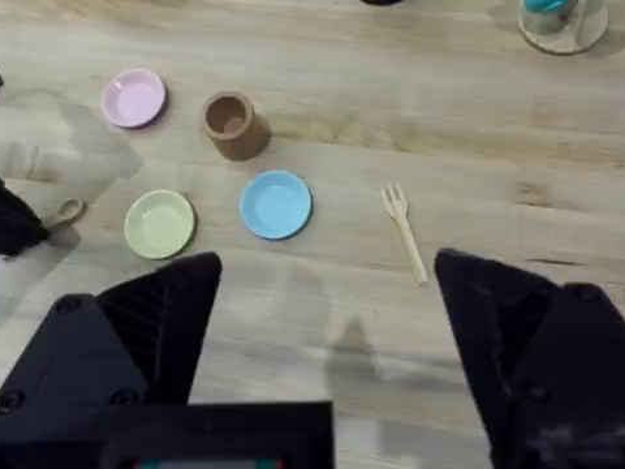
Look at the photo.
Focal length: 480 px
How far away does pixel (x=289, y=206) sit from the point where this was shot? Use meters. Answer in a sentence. From the lens, pixel (x=289, y=206) is about 0.525 m away.
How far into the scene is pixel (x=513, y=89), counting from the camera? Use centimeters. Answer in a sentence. The distance between the lens and pixel (x=513, y=89) is 53.5 cm.
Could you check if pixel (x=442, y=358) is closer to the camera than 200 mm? no
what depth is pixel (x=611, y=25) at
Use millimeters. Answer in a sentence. The estimated depth of pixel (x=611, y=25) from the camera is 541 mm.
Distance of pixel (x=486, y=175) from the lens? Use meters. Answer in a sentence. Pixel (x=486, y=175) sits 0.513 m from the camera.
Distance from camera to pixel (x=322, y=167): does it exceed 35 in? no
